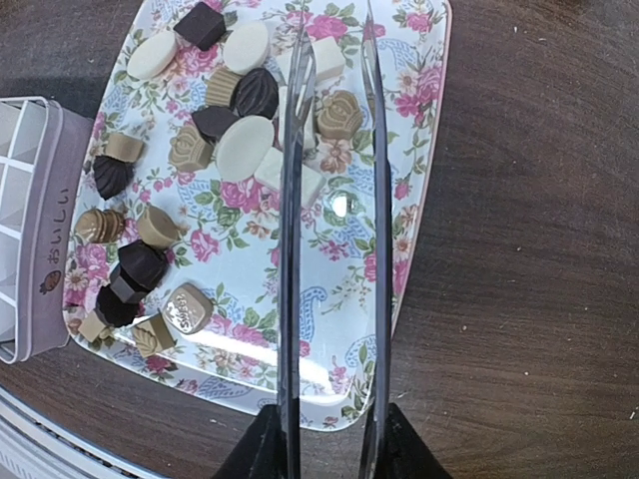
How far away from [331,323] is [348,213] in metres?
0.063

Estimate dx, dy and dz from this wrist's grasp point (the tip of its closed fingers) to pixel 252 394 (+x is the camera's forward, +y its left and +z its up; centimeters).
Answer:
(9.5, 4.5, -4.1)

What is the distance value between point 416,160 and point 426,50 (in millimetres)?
76

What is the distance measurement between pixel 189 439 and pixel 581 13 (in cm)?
46.1

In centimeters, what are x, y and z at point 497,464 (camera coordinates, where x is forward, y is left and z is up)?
(18.8, -12.7, -16.8)

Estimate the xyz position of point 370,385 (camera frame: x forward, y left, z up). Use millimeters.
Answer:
(172, -25, -81)

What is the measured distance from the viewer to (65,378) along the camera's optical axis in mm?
206

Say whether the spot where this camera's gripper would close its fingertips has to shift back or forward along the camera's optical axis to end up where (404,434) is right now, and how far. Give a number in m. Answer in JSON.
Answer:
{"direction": "back", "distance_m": 0.021}

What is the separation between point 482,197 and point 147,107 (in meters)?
0.225

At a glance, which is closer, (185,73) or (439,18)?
(439,18)

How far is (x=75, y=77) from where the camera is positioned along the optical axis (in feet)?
0.680

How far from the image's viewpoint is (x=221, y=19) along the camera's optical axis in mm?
177

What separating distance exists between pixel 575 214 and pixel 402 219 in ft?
0.424

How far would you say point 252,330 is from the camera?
0.626 feet

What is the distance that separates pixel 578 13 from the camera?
0.186 metres

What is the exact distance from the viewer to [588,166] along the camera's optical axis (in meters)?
0.186

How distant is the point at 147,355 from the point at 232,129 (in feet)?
0.473

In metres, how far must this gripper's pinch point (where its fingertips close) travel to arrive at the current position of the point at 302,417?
0.102

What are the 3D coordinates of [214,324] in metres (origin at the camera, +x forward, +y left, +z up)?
(0.192, 0.066, -0.053)

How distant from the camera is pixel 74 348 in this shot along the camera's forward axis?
205mm

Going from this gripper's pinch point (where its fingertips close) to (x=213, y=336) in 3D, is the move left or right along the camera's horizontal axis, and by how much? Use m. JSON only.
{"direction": "left", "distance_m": 0.069}

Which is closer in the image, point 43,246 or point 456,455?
point 43,246

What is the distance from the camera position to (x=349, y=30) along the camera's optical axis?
0.190 meters

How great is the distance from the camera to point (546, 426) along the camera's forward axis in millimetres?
186
